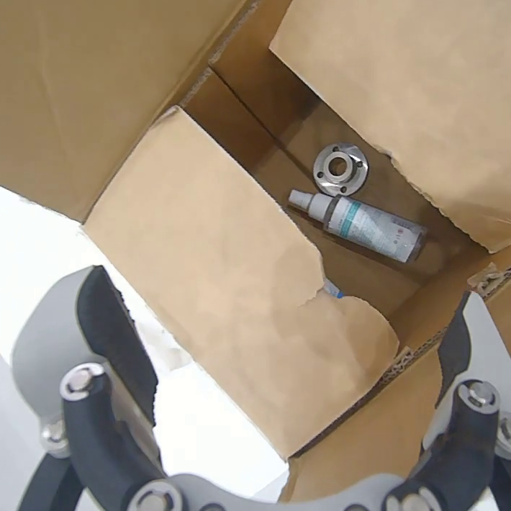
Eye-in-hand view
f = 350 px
Would the round metal flange seen at column 340, row 168 sit on the left once the photo is rotated through 180 degrees?
yes
Were the cardboard box seen at column 52, row 70 exchanged with an item placed at the very middle of the picture, in which direction, right or left, would the item be carried?
left
